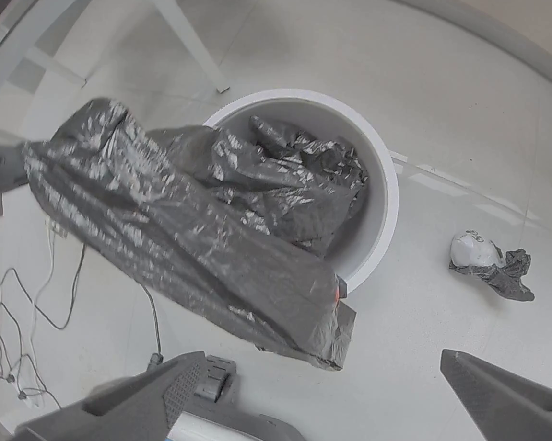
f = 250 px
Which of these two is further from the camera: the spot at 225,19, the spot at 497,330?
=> Checking the spot at 225,19 against the spot at 497,330, the farther from the camera turns out to be the spot at 225,19.
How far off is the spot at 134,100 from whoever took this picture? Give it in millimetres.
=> The spot at 134,100 is at a depth of 576 millimetres.
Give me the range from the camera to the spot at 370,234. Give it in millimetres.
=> The scene depth at the spot at 370,234 is 253 millimetres.
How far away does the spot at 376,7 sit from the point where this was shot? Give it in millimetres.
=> The camera is separated from the spot at 376,7 by 488 millimetres.
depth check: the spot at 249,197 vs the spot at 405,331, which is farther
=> Between the spot at 249,197 and the spot at 405,331, the greater distance from the camera belongs to the spot at 405,331.
